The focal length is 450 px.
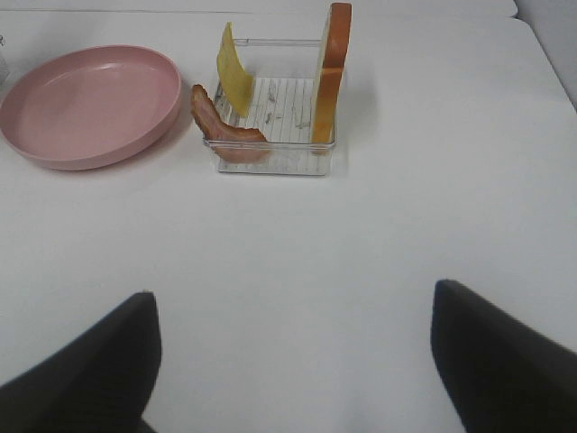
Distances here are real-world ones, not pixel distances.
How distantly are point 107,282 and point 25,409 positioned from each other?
0.35 meters

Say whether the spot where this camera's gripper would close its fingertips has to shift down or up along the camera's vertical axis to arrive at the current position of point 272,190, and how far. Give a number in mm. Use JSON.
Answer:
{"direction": "up", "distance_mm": 41}

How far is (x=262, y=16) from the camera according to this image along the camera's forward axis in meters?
0.68

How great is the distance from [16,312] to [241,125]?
0.952ft

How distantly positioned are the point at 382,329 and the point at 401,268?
0.06m

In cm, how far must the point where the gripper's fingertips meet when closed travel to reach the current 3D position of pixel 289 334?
25.6

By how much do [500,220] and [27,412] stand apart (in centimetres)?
43.6

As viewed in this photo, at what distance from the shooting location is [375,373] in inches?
13.50

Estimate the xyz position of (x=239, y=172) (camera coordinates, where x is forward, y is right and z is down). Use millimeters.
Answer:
(478, -53, -29)

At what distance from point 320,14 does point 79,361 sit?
26.72 inches

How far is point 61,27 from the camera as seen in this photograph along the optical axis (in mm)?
677

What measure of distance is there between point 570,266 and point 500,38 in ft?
1.21

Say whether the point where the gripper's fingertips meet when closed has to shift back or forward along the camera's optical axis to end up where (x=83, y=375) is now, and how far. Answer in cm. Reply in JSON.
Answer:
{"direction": "back", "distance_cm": 4.1}

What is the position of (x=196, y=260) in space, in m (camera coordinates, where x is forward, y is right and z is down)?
(0.413, -0.085, 0.055)

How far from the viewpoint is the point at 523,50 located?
0.61 metres

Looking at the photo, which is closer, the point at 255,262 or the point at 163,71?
the point at 255,262

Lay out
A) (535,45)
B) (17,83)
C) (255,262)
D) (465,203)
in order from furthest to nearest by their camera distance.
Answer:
(535,45) > (17,83) > (465,203) > (255,262)

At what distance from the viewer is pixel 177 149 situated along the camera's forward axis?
1.663 ft

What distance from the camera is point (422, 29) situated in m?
0.65

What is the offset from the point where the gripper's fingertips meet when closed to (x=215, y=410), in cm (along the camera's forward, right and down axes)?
(20.9, -5.4, 12.1)

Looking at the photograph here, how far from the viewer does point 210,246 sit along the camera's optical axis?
1.383 feet

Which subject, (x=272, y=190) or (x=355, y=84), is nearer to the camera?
(x=272, y=190)

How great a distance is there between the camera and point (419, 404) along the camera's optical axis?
328 millimetres

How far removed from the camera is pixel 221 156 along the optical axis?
46.5cm

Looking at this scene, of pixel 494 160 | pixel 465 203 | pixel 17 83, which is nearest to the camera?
pixel 465 203

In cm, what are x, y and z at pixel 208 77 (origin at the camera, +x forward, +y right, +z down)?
(59.1, -10.5, -16.1)

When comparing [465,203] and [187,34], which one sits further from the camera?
[187,34]
